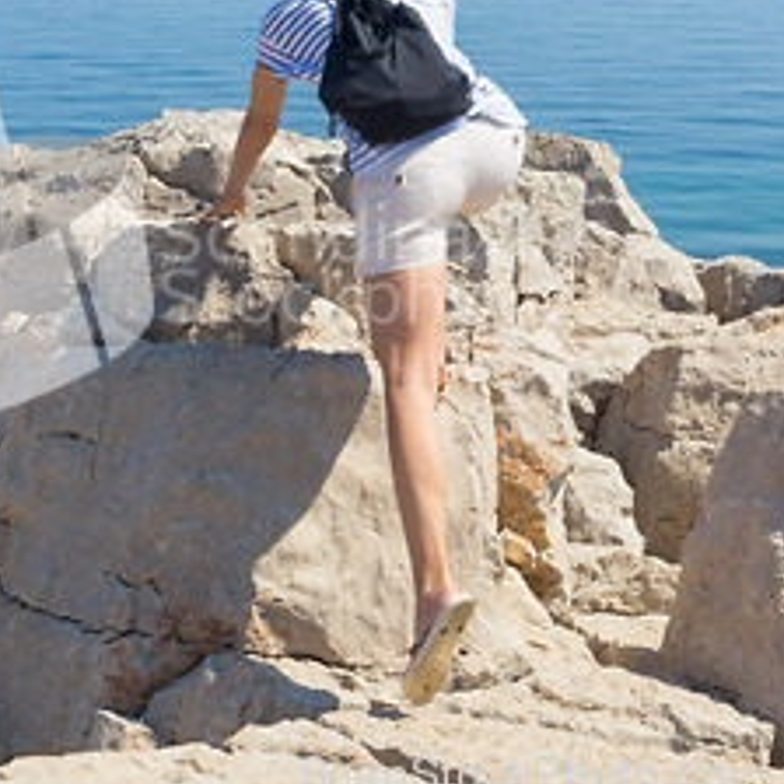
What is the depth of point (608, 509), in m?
5.914
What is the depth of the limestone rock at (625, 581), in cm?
553.9
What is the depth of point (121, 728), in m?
4.309
